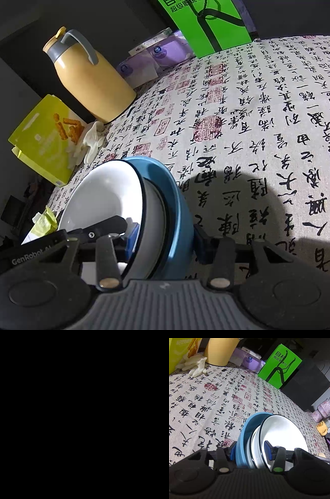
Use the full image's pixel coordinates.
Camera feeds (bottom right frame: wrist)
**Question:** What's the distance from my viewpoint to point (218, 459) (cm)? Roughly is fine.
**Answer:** 8 cm from the camera.

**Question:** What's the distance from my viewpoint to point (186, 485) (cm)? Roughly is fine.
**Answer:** 4 cm from the camera.

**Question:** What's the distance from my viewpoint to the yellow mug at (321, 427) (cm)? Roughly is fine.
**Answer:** 60 cm from the camera.

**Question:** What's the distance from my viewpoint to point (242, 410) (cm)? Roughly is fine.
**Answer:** 27 cm from the camera.

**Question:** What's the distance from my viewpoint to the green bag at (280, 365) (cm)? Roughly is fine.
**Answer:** 51 cm from the camera.

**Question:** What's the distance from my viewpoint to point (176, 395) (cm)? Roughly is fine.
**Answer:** 18 cm from the camera.

